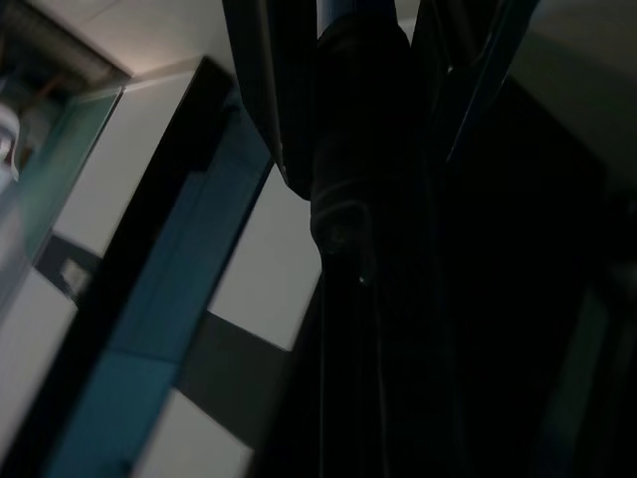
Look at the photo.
The distance from the camera to pixel 343,187 is 6.4 cm.
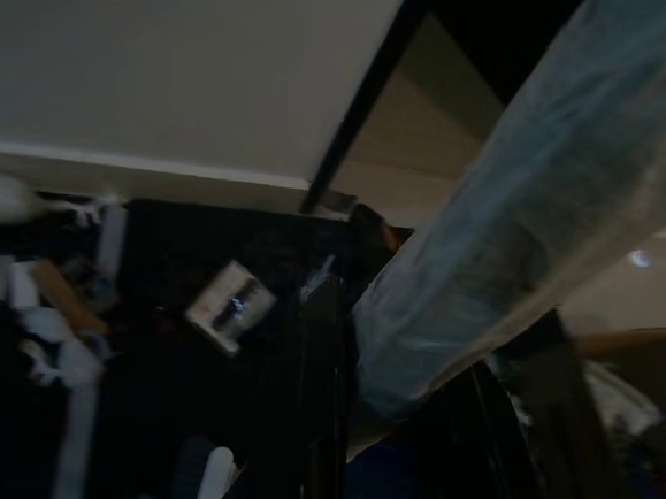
The distance from the camera to pixel 259,274 is 65.6 cm.
